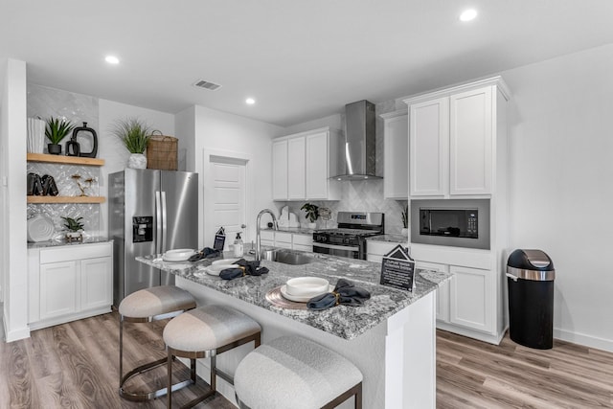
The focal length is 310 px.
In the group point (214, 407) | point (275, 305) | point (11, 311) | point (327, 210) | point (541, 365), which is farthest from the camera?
point (327, 210)

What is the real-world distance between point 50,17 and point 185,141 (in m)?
2.35

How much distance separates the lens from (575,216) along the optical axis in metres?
2.92

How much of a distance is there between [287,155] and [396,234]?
2.18m

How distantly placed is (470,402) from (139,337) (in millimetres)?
2873

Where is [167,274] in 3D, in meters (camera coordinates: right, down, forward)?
(-1.78, 0.89, 4.02)

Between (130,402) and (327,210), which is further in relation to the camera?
(327,210)

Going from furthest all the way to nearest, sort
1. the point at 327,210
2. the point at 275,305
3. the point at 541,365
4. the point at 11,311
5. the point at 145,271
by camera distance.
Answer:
1. the point at 327,210
2. the point at 145,271
3. the point at 11,311
4. the point at 541,365
5. the point at 275,305

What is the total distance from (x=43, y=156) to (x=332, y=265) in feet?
11.5

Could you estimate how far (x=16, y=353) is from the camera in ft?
9.01

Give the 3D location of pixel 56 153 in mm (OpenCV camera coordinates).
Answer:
(-2927, -593, 3678)

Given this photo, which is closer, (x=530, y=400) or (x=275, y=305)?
(x=275, y=305)

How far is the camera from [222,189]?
192 inches

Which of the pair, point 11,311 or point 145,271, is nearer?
point 11,311

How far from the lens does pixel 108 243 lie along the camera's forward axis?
3.80 meters

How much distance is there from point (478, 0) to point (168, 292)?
115 inches

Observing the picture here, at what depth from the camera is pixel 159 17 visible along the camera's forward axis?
236 centimetres

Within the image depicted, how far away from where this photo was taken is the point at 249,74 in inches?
134

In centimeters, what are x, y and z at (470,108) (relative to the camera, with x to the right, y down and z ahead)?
(156, -91, 299)

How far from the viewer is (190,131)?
14.9 ft

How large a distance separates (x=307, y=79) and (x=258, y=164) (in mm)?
2069

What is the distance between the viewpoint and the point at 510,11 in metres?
2.27

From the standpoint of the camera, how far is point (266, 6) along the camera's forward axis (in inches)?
87.8
